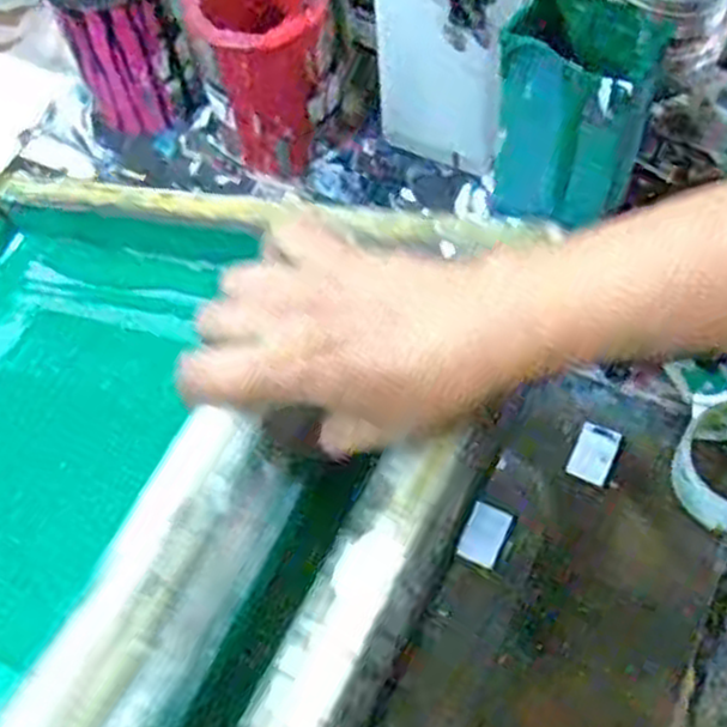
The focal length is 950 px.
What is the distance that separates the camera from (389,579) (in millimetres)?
424

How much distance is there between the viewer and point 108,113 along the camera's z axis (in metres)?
0.85

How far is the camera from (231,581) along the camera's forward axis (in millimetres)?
437

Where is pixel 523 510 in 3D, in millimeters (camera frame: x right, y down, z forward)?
(112, 103, 667)

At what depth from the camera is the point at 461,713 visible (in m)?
0.61

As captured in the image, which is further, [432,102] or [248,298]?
[432,102]

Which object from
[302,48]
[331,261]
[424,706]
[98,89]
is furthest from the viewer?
[98,89]

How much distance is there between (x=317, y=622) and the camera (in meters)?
0.42

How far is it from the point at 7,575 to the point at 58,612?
5.5cm

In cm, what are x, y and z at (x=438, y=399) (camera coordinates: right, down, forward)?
(3.1, 1.5, 39.7)

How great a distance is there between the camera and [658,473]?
67.3 centimetres

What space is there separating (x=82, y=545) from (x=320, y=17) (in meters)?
0.40

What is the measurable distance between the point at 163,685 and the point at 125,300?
334 mm

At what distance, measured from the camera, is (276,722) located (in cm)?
40.1

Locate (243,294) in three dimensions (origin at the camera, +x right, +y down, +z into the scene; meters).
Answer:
(-0.053, -0.031, 0.421)

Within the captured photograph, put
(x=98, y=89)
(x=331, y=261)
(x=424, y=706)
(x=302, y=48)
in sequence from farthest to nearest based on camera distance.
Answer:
(x=98, y=89) → (x=302, y=48) → (x=424, y=706) → (x=331, y=261)

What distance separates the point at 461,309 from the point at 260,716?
0.627 feet

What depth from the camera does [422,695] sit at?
0.62 m

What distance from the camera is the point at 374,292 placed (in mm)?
386

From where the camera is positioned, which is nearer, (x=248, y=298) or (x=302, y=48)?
(x=248, y=298)

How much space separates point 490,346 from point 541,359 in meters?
0.02

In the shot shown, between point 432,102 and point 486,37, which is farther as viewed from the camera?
point 432,102

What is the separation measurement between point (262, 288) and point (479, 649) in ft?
1.09
